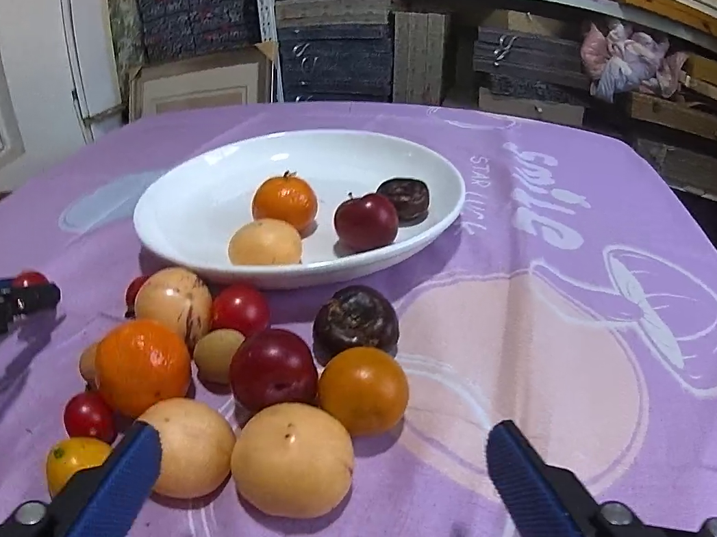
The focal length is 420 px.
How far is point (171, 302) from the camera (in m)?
0.206
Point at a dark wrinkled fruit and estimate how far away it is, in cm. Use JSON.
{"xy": [405, 198], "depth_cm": 29.2}
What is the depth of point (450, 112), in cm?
59.7
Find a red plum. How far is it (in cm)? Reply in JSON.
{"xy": [365, 221], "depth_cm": 25.4}
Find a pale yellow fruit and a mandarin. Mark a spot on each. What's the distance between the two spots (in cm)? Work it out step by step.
Pale yellow fruit: pixel (264, 243), depth ≈ 24.5 cm
Mandarin: pixel (285, 202), depth ≈ 28.0 cm
Difference in the image plane ≈ 3.5 cm
Depth difference = 28.0 - 24.5 = 3.5 cm
Total distance = sqrt(difference in the image plane^2 + depth difference^2) = sqrt(3.5^2 + 3.5^2) = 4.9 cm
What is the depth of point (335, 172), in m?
0.388
